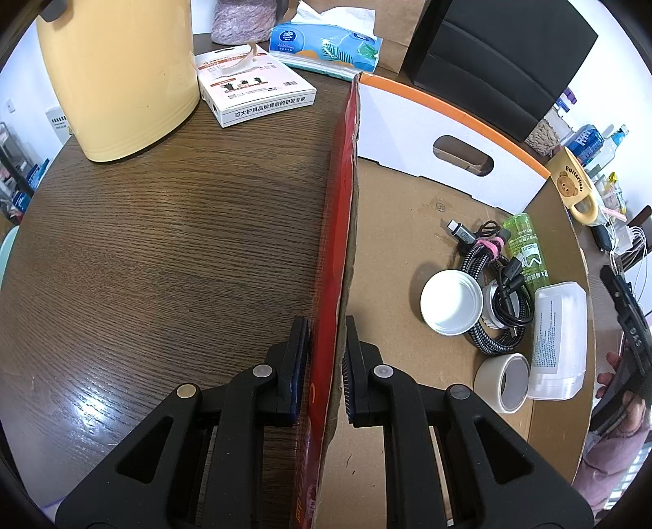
Taking the surface at <421, 392> as the reference, the surface at <382, 113> is farther away by 8.5 centimeters.
The surface at <382, 113> and the surface at <371, 142> sit about 2.7 centimeters from each other.
The surface at <251, 297> appears at a camera distance of 14.1 centimeters.
The real-world distance between the surface at <311, 301> and the surface at <421, 392> is approximately 8.7 centimeters.
The depth of the surface at <259, 324> is 13.6 centimeters.
The z-distance from the camera to the surface at <311, 301> is 14.7 centimeters.
Relative to the camera, the surface at <371, 142> sits at a depth of 17.8 centimeters.
